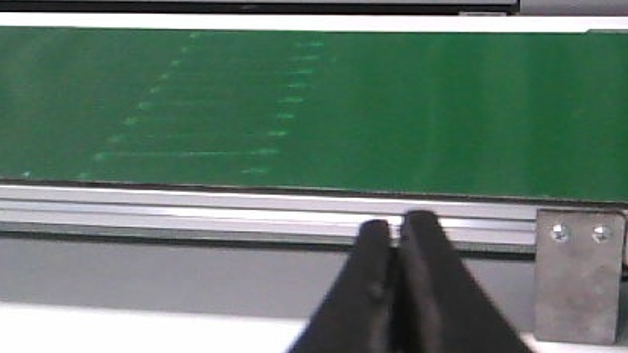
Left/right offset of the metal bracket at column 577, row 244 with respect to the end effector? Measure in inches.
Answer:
right by 2.7 in
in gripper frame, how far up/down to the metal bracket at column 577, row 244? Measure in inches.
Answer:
down by 3.5 in
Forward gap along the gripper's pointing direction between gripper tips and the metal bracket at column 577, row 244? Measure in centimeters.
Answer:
about 14.2 cm
